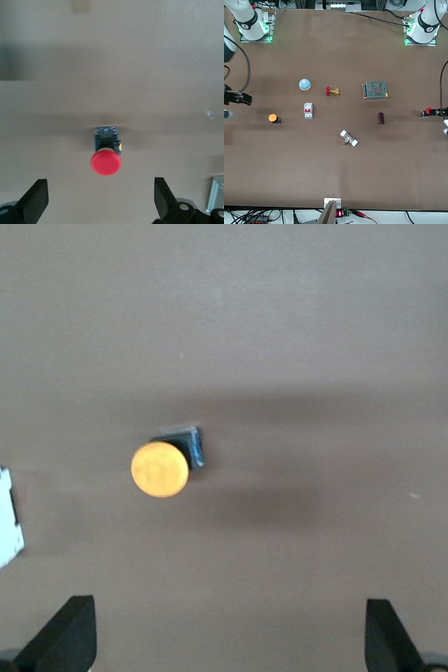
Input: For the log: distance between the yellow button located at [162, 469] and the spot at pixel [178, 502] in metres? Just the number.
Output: 0.093
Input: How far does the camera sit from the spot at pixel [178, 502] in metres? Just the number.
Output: 0.411
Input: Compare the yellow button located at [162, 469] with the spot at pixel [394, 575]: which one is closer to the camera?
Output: yellow button located at [162, 469]
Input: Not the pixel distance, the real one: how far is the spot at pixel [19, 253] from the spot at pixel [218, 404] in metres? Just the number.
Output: 0.197
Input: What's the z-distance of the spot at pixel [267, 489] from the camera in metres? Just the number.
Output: 0.399
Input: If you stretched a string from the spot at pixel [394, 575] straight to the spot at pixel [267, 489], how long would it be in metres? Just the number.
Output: 0.141
